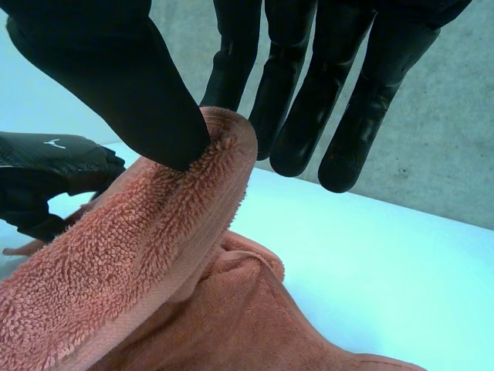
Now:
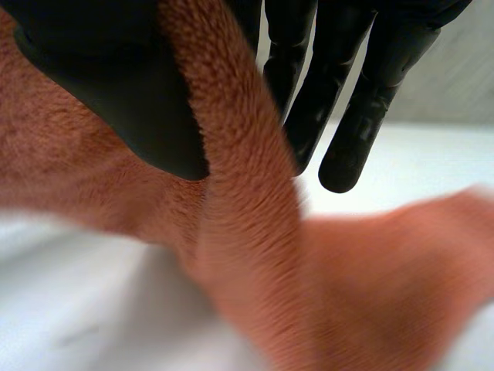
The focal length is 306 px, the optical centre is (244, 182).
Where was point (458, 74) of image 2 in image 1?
[370, 157]
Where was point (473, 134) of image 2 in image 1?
[372, 213]
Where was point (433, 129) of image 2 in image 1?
[343, 201]
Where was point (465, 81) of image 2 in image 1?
[375, 164]
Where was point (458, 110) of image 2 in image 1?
[368, 187]
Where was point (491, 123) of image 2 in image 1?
[390, 203]
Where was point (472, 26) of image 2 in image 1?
[383, 122]
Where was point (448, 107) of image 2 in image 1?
[361, 182]
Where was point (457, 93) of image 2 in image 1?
[368, 173]
